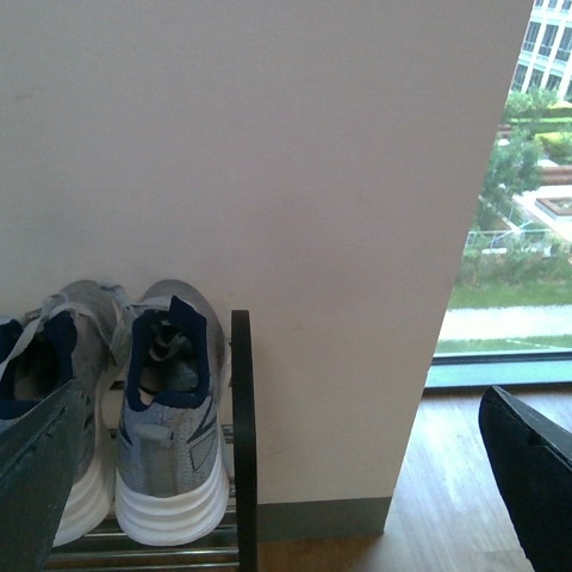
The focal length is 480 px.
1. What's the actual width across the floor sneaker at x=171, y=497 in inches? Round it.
3 in
